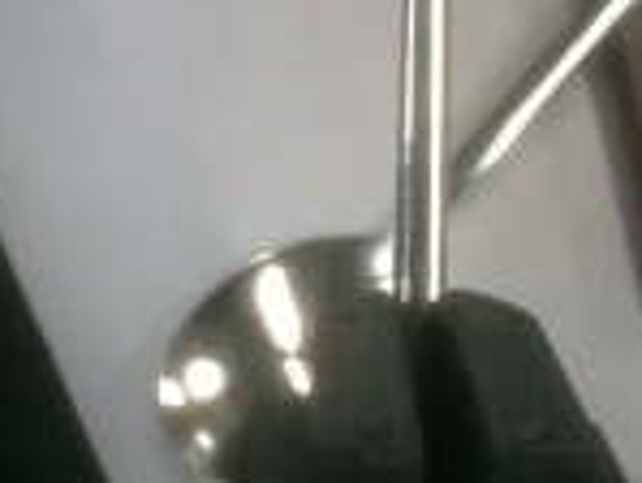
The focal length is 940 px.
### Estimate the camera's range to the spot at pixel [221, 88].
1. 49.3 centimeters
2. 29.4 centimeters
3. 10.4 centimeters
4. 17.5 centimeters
4

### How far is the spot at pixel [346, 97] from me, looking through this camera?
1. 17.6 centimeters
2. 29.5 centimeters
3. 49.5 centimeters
1

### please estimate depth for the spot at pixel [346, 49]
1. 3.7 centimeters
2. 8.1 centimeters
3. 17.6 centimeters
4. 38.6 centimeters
3

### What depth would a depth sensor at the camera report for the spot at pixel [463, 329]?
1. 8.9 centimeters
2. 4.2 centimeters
1

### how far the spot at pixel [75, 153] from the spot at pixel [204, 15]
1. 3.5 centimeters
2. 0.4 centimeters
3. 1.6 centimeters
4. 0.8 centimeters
1

